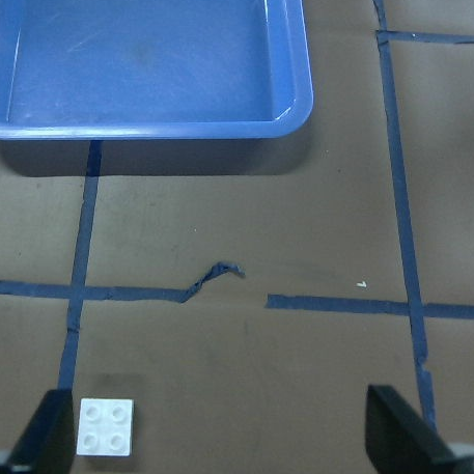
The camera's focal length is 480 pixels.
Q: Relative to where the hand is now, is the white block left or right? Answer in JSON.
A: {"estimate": "left"}
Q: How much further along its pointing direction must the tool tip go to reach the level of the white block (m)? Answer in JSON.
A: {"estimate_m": 0.129}
